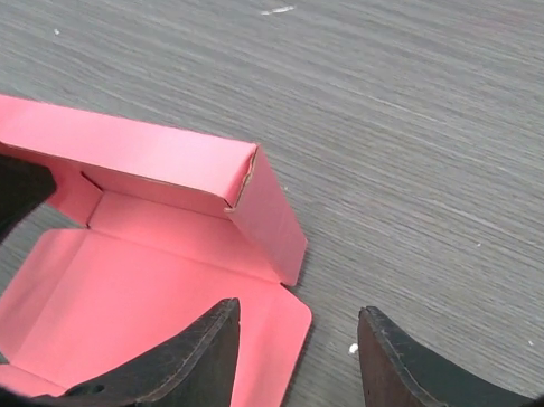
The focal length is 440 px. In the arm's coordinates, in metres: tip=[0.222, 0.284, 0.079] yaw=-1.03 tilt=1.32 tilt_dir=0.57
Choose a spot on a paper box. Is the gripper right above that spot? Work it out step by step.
Paper box: at (185, 214)
Where the gripper would land: (313, 357)
Gap right in the picture ≈ -0.063 m
Gap up in the picture ≈ 0.069 m
Picture right, in the arm's axes = (cos(yaw), sin(yaw)) = (cos(-1.03), sin(-1.03)) = (0.515, -0.857)
Picture up, in the arm's axes = (-sin(yaw), cos(yaw)) = (0.857, 0.515)
Move = gap right * picture right + gap up * picture up = -0.063 * (0.515, -0.857) + 0.069 * (0.857, 0.515) = (0.027, 0.090) m
Goal = tip + move = (0.222, 0.284) + (0.027, 0.090) = (0.249, 0.374) m
Distance to move = sqrt(0.027^2 + 0.090^2) = 0.094 m
Lined up (within 0.02 m)? 0.094 >= 0.02, so no
